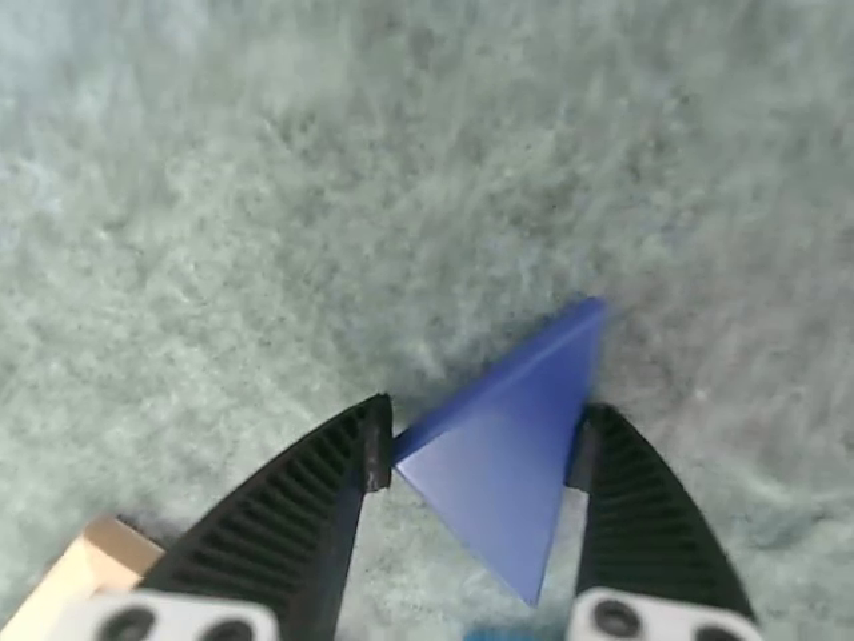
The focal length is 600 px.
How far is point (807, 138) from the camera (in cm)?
11.4
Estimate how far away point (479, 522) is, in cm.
14.0
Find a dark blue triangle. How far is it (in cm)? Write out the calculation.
Position in the image: (514, 433)
Opposite edges: (422, 417), (570, 452)
Apparent size = sqrt((570 - 422)**2 + (452 - 417)**2) = 152 px
Actual size ~ 3.4 cm
Depth = focal length * actual size / apparent size = 600 * 3.4 / 152 = 13.4 cm
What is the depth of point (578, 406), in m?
0.129
